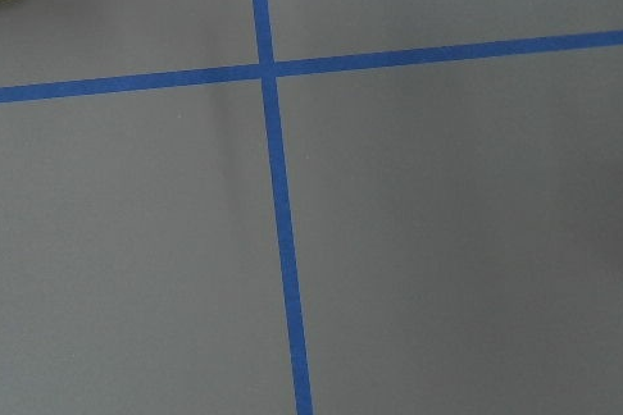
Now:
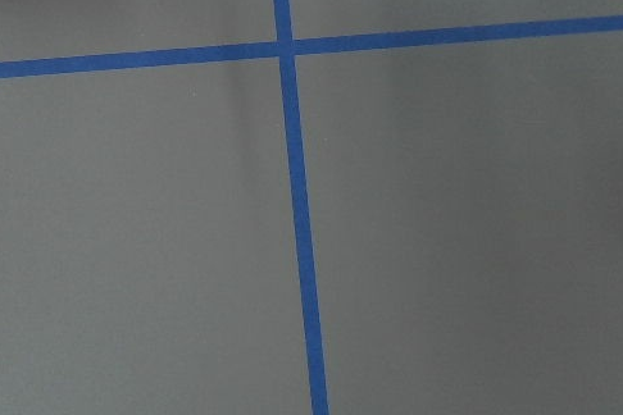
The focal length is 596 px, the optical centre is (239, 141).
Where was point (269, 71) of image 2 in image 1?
[252, 92]
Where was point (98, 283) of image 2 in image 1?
[87, 302]
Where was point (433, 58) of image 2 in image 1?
[412, 77]
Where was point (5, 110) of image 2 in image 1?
out of view
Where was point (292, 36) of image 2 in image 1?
[274, 58]
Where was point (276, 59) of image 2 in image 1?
[258, 81]
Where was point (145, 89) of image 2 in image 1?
[132, 112]
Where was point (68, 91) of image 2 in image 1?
[57, 115]
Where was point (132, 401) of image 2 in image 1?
out of view
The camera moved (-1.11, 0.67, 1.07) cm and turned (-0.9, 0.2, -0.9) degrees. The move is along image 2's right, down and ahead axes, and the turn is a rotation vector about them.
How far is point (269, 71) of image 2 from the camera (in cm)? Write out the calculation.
In image 1: (252, 92)
Lens distortion: small
Corrected for the turn = (252, 92) rotated by (0.9, -0.2, 0.9) degrees = (251, 83)
Parallax in x = 251 - 269 = -18 px
Pixels from centre = 251 - 239 = 12 px
Depth = (focal length * move right - pixels from centre * move ahead) / parallax = (596 * (-1.11) - 12 * 1.07) / (-18) = (-661.56 - 12.84) / (-18) = -674.4 / (-18) = 37.5 cm
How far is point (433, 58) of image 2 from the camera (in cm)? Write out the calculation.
In image 1: (412, 77)
Lens distortion: small
Corrected for the turn = (412, 77) rotated by (0.9, -0.2, 0.9) degrees = (411, 70)
Parallax in x = 411 - 433 = -22 px
Pixels from centre = 411 - 239 = 172 px
Depth = (focal length * move right - pixels from centre * move ahead) / parallax = (596 * (-1.11) - 172 * 1.07) / (-22) = (-661.56 - 184.04) / (-22) = -845.6 / (-22) = 38.4 cm
